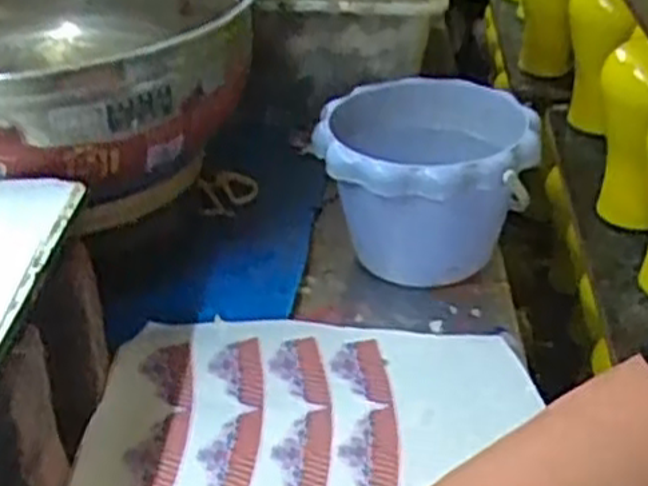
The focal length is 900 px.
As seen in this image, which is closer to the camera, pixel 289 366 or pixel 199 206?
pixel 289 366

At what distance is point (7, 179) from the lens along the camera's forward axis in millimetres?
540

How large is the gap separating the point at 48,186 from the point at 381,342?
244mm

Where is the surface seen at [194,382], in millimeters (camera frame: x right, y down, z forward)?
(-85, 92, 590)

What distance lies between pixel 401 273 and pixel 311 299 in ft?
0.230

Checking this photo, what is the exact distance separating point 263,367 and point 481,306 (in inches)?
6.80

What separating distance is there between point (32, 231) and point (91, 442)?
136 millimetres

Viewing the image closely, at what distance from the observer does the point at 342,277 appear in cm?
70.8

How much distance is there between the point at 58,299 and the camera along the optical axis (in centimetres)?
48.7

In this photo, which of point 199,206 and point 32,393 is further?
point 199,206

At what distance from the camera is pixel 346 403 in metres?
0.574

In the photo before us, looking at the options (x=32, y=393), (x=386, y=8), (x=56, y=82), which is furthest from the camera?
(x=386, y=8)

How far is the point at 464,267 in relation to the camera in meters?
0.685

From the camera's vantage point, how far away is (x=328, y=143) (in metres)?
0.633

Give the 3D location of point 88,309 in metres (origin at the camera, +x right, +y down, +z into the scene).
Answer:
(-0.140, 0.039, 0.536)

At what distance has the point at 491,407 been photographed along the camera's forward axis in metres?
0.570

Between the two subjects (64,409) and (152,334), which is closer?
(64,409)

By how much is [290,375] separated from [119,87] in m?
0.213

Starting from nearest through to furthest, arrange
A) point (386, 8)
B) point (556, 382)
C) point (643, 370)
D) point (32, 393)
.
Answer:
1. point (643, 370)
2. point (32, 393)
3. point (386, 8)
4. point (556, 382)

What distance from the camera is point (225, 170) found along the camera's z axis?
0.825 metres

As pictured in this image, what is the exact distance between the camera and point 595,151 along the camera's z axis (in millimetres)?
1235

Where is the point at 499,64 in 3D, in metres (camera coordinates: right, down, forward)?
(0.409, -0.417, 2.132)

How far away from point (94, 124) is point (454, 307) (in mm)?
288
